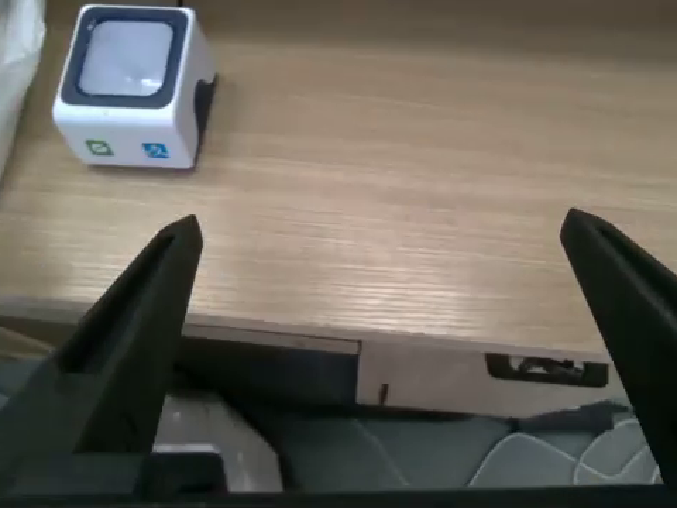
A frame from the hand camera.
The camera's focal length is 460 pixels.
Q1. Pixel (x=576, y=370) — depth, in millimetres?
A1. about 383 millimetres

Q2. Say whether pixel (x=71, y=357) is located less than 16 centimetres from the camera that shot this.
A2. yep

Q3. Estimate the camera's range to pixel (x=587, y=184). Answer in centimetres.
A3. about 38.2 centimetres

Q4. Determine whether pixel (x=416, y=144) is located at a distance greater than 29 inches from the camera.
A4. nope

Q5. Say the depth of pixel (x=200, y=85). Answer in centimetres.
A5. about 38.5 centimetres

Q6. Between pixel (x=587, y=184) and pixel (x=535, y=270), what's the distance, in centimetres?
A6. about 9.5 centimetres

